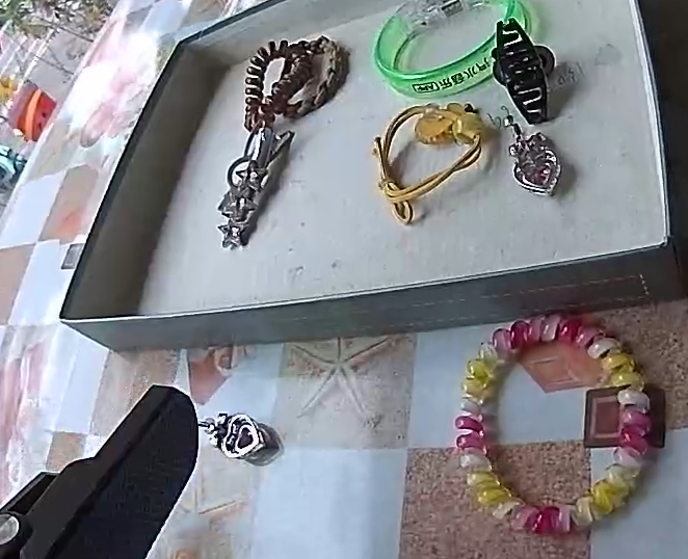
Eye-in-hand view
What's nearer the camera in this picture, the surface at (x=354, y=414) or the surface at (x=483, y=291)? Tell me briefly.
The nearer one is the surface at (x=483, y=291).
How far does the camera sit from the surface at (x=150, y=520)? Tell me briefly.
That's 10.0 centimeters.
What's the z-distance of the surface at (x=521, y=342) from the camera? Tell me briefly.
20.7 centimeters, roughly.
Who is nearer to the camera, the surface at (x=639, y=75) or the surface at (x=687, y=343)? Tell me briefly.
It looks like the surface at (x=687, y=343) is nearer.
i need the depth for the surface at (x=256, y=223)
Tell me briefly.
It's roughly 31.2 centimeters from the lens.
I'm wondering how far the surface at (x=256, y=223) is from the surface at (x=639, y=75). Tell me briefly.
Somewhere around 19.0 centimeters.
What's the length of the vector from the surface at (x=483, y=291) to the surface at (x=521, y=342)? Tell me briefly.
The distance is about 2.5 centimeters.
